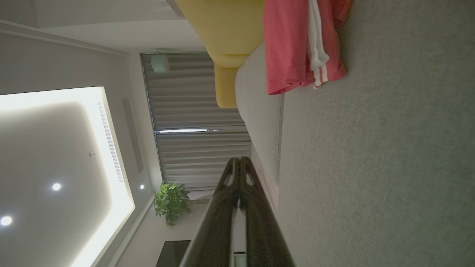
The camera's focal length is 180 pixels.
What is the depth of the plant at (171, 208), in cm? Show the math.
Physical span: about 72.4 cm
Endpoints: (170, 186), (173, 225)
Apparent span = sqrt((173 - 170)^2 + (225 - 186)^2) = 39 px
Distance from the camera = focal length * physical span / apparent span = 180 * 72.4 / 39 = 334.2 cm
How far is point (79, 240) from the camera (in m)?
2.36
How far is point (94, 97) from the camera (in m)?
2.65
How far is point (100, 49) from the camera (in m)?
2.45
